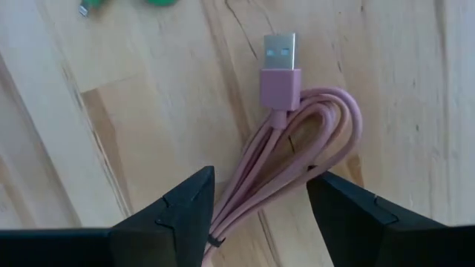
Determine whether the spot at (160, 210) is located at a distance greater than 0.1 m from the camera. No.
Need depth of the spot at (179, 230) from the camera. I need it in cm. Roughly 6.1 cm.
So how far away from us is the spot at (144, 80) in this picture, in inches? Approximately 4.7 in.
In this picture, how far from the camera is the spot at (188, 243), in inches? I'd estimate 2.7 in.
